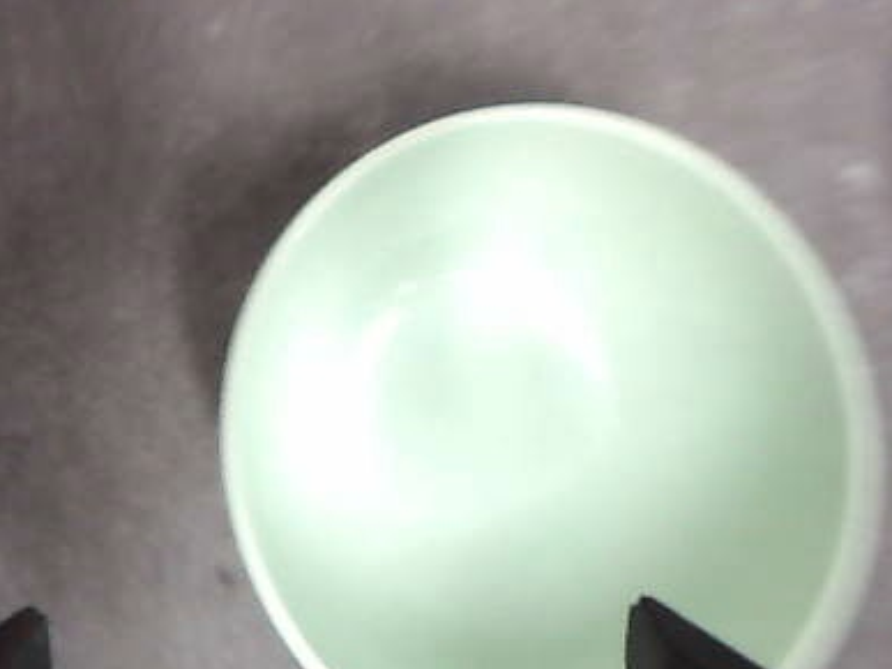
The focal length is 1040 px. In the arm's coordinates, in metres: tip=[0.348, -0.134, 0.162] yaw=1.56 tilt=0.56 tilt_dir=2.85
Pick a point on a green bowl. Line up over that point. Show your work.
Green bowl: pixel (547, 374)
Going straight down, the gripper lands at: (280, 611)
Gap right in the picture ≈ 0.071 m
Gap up in the picture ≈ 0.056 m
Picture right, in the arm's axes = (cos(yaw), sin(yaw)) = (cos(1.56), sin(1.56)) = (0.011, 1.000)
Picture up, in the arm's axes = (-sin(yaw), cos(yaw)) = (-1.000, 0.011)
Move = gap right × picture right + gap up × picture up = 0.071 × (0.011, 1.000) + 0.056 × (-1.000, 0.011) = (-0.055, 0.072) m
Goal = tip + move = (0.348, -0.134) + (-0.055, 0.072) = (0.293, -0.062) m
Distance to move = √((-0.055)² + 0.072²) = 0.091 m
Lined up before moving (within 0.02 m)? 0.091 ≥ 0.02, so no
